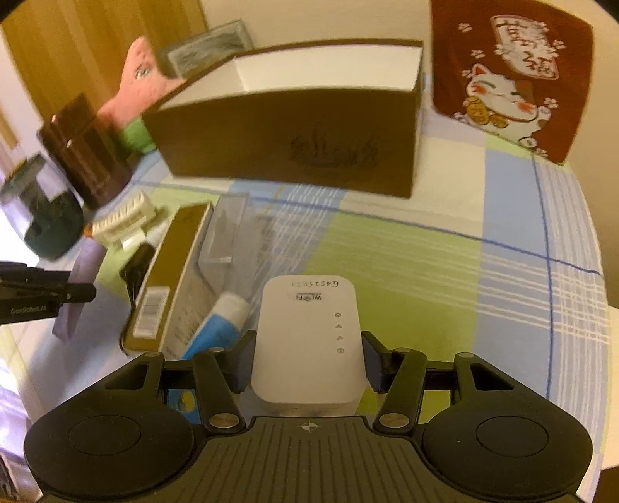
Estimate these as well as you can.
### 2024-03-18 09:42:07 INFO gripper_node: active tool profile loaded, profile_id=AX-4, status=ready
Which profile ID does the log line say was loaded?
AX-4

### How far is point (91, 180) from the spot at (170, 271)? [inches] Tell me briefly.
Roughly 13.4 inches.

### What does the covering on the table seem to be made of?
Checked fabric

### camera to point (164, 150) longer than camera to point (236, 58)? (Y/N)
N.

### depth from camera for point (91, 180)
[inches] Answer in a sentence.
Point (91, 180) sits about 14.3 inches away.

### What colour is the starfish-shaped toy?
Pink, with green at the bottom

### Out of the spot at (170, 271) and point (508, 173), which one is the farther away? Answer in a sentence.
The more distant is point (508, 173).

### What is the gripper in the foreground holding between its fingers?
It is holding a white, rounded rectangular device with small indicator marks on its front.

